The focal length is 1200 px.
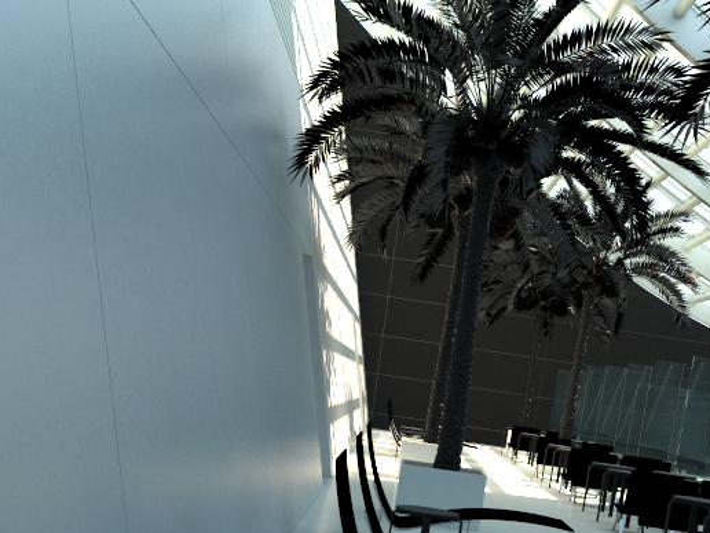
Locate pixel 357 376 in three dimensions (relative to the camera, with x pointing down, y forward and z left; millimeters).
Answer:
(2837, 31765, -42)

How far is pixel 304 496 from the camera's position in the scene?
43.2ft

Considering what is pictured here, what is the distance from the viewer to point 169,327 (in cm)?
642

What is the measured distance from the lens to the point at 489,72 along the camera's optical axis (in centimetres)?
1456

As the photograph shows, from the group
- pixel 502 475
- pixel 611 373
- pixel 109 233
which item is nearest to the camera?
pixel 109 233

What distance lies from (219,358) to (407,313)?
3110cm

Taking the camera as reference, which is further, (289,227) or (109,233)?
(289,227)

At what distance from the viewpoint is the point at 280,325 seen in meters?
12.3

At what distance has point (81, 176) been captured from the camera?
196 inches

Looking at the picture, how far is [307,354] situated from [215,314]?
7562 millimetres

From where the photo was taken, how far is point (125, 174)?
5799 mm

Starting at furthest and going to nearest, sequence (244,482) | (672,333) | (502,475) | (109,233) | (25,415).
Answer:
(672,333)
(502,475)
(244,482)
(109,233)
(25,415)

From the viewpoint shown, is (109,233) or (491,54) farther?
(491,54)

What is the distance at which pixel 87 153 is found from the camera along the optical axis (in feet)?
16.8

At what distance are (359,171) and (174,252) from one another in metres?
12.6

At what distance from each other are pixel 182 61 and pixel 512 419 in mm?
31824

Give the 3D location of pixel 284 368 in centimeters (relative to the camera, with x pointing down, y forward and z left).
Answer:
(102, 1231, 72)

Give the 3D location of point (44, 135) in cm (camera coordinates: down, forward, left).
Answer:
(-44, 451, 109)

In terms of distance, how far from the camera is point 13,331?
3.82 meters

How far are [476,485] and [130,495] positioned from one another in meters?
8.96

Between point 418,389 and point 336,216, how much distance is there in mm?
12230

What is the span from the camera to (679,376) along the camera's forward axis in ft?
72.1

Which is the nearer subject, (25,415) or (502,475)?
(25,415)
